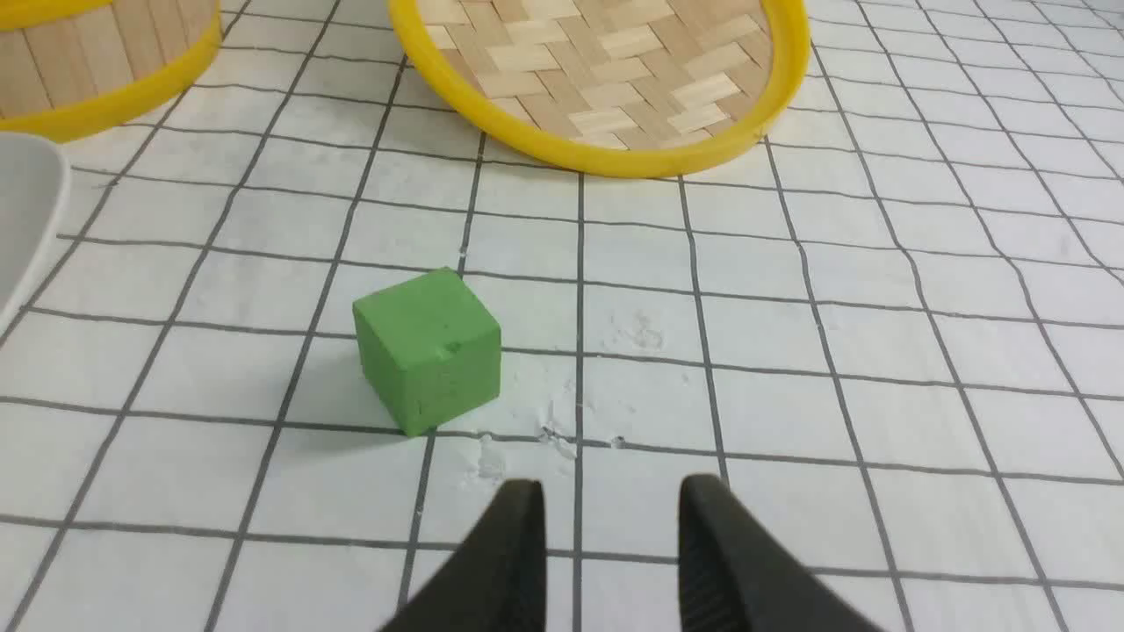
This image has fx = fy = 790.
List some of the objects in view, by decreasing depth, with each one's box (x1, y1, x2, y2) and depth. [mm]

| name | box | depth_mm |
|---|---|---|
| round woven bamboo tray | [390, 0, 809, 177] | 395 |
| round woven bamboo tray | [0, 0, 220, 142] | 329 |
| white bowl | [0, 133, 70, 334] | 296 |
| green cube | [353, 268, 501, 436] | 235 |

